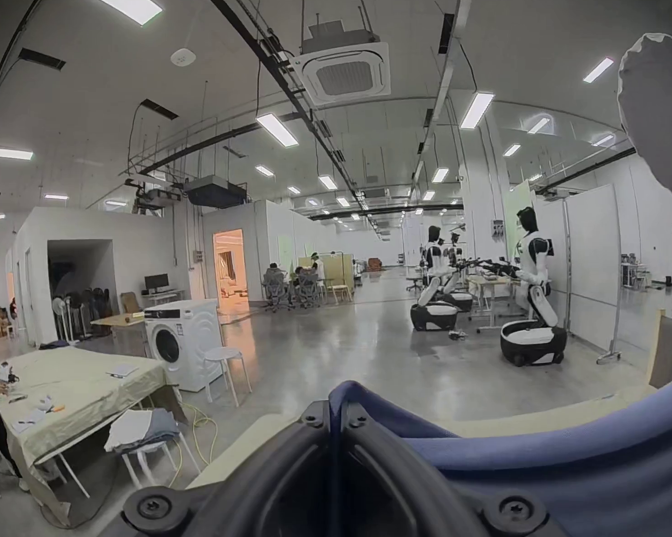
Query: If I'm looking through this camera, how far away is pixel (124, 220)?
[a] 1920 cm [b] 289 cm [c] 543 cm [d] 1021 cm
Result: [c] 543 cm
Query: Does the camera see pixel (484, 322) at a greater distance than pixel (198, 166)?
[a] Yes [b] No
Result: [b] No
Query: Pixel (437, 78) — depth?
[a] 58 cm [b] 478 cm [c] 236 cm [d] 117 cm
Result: [b] 478 cm
